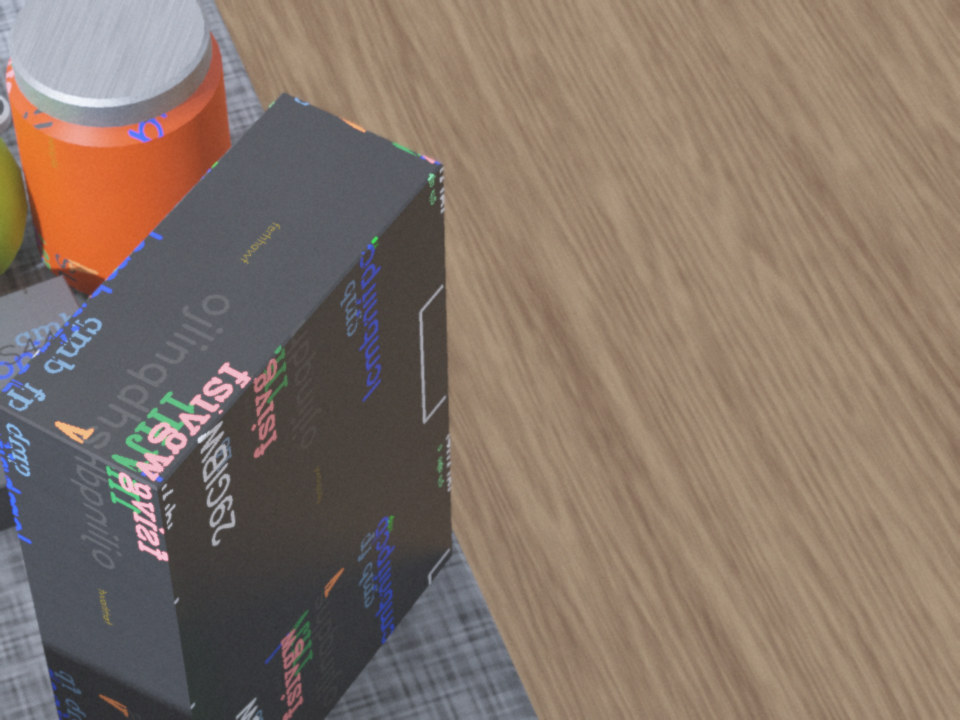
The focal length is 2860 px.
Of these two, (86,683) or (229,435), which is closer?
(229,435)

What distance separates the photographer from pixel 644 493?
201.6 cm

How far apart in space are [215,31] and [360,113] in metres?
1.010

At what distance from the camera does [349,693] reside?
1.030m

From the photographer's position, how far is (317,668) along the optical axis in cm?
99.5

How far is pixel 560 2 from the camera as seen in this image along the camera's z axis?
7.668 feet

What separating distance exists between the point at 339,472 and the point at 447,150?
1309 mm

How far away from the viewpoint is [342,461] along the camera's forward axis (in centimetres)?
93.6

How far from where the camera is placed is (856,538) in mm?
1990

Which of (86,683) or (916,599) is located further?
(916,599)

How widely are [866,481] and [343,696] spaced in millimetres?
1044

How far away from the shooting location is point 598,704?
190.4 centimetres

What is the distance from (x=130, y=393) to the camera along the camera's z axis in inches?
33.30

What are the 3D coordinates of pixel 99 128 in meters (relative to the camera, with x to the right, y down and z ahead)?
(-0.143, -0.087, 1.074)

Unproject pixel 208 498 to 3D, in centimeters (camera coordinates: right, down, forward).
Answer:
(-8.1, 4.1, 85.7)

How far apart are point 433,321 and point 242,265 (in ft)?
0.317

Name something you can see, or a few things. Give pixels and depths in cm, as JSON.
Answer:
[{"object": "jar", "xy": [112, 122], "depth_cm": 106.9}]

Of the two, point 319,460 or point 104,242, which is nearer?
point 319,460
